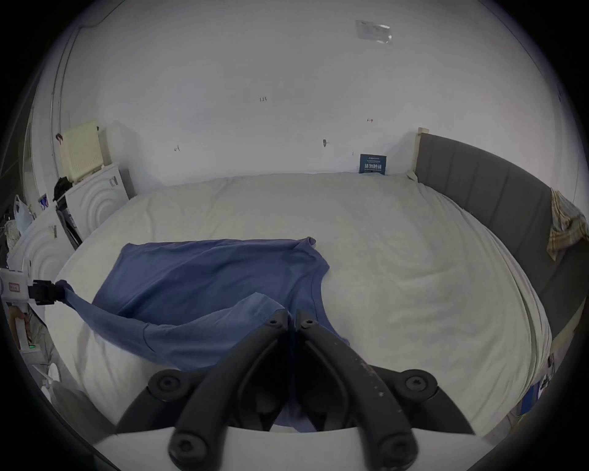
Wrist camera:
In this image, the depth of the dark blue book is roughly 0.959 meters.
